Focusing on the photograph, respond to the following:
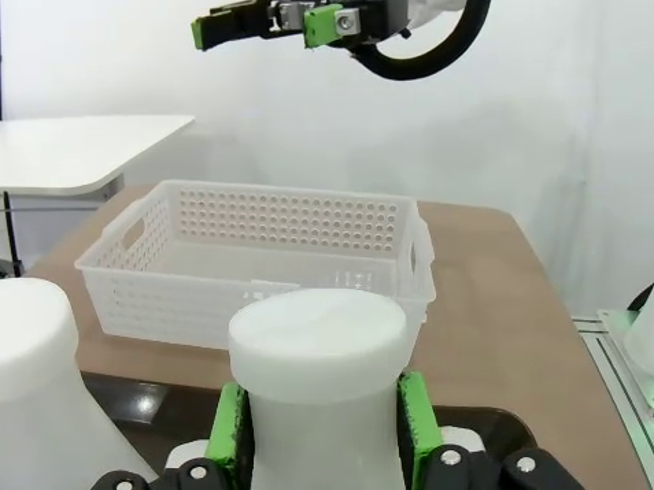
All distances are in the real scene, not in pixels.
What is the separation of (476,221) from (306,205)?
284 millimetres

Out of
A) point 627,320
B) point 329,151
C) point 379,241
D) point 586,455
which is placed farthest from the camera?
point 329,151

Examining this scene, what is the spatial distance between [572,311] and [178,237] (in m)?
1.579

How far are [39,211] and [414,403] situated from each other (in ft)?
5.848

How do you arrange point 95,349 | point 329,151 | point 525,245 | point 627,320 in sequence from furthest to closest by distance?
point 329,151 > point 627,320 > point 525,245 > point 95,349

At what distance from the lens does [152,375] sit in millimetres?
363

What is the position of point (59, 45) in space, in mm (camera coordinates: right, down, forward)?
(-835, -643, 1328)

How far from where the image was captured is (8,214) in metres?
1.588

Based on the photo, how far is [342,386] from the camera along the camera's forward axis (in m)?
0.120

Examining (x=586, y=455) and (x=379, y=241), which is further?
(x=379, y=241)

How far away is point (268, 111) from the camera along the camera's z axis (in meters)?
1.394

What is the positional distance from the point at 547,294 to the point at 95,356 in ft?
1.520

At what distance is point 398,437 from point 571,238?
1.673 metres

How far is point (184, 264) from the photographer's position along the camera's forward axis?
52.4 cm

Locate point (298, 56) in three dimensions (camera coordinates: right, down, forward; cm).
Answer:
(-7.6, -52.6, 131.8)

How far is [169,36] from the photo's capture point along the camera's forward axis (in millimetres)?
1306

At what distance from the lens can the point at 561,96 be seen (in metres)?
1.399

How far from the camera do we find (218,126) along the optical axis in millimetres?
1414

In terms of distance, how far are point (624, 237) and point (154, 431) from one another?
174.6 cm

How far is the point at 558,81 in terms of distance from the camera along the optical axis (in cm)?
137.8

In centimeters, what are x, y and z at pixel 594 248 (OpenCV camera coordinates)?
(95.3, 0.4, 159.9)

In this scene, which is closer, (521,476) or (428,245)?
(521,476)

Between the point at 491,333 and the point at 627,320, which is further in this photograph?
the point at 627,320
